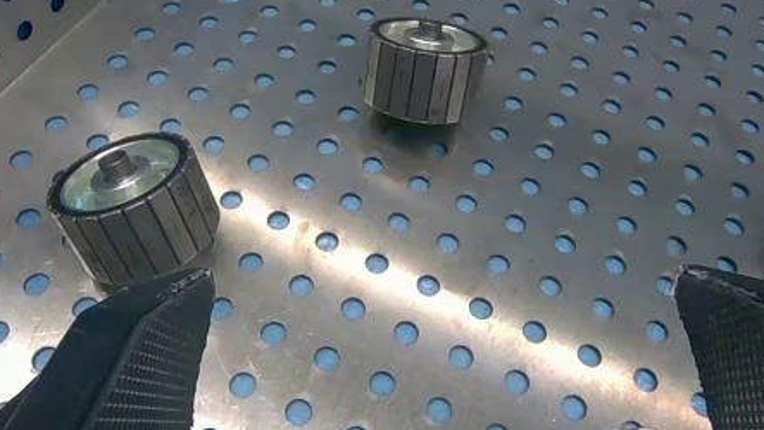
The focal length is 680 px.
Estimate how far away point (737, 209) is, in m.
0.229
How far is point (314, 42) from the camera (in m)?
0.253
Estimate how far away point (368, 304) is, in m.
0.193
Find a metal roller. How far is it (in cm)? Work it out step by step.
Pixel: (137, 211)
Edge pixels: (71, 242), (203, 176)
Size in the image = sqrt((203 - 71)^2 + (242 - 176)^2) = 148 px
True size ≈ 3.7 cm
Depth = focal length * true size / size in the image = 680 * 3.7 / 148 = 17.0 cm
